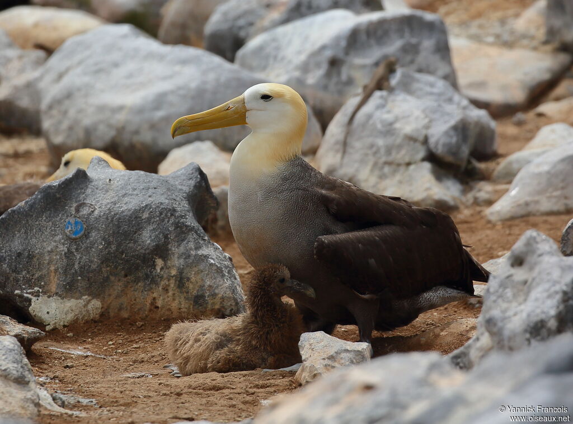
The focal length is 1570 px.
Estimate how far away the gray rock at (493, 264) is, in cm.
1324.2
